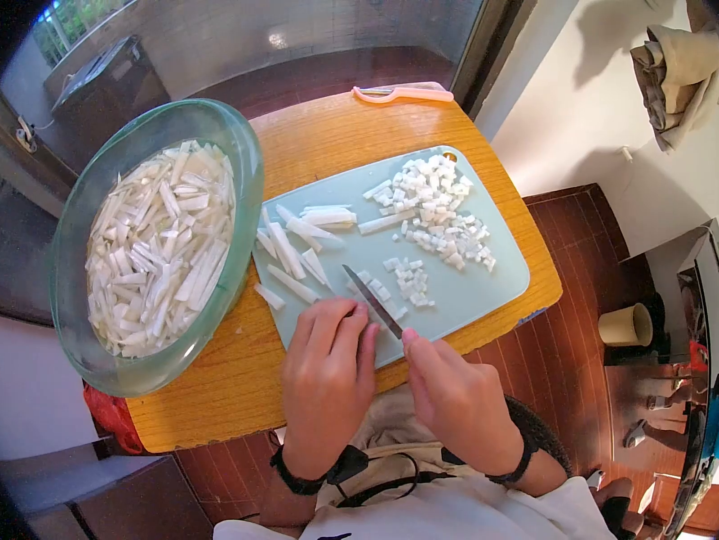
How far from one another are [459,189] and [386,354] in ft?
0.694

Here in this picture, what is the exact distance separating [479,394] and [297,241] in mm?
228

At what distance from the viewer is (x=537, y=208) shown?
1.232 metres

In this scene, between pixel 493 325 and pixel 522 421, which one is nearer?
pixel 493 325

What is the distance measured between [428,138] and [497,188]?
117 mm

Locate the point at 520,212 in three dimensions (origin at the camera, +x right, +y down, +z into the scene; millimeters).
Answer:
(214, -79, 321)

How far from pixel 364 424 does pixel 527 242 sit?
16.89 inches

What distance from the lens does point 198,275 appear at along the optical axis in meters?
0.223

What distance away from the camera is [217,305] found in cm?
17.7

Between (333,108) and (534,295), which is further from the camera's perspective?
(333,108)

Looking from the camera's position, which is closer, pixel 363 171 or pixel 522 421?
pixel 363 171

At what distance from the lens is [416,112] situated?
35.8 cm

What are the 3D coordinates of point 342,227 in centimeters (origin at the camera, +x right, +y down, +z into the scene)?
(-1.9, -4.6, 29.9)

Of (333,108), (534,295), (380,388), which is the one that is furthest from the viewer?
(333,108)

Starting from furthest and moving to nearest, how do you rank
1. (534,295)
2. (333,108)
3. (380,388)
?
1. (333,108)
2. (534,295)
3. (380,388)

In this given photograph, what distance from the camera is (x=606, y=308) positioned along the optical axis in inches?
42.73

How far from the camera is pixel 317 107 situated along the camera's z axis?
0.357 metres

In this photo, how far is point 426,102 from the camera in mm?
364

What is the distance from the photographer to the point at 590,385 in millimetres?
938

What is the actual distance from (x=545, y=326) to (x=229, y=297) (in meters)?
1.298

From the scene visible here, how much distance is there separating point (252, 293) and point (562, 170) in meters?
1.448

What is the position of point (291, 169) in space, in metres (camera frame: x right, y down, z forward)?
(-0.087, -0.128, 0.329)

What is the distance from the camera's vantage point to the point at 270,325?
276mm
